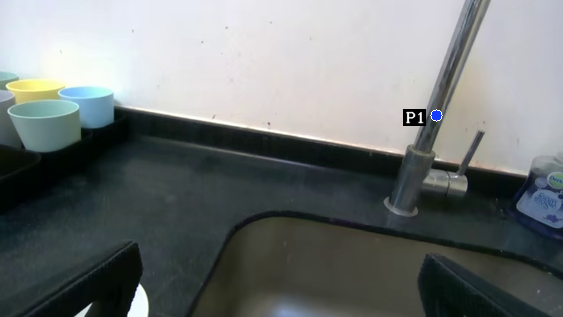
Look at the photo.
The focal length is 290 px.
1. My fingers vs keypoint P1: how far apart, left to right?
Right: 0.189 m.
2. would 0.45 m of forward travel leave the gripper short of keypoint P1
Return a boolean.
False
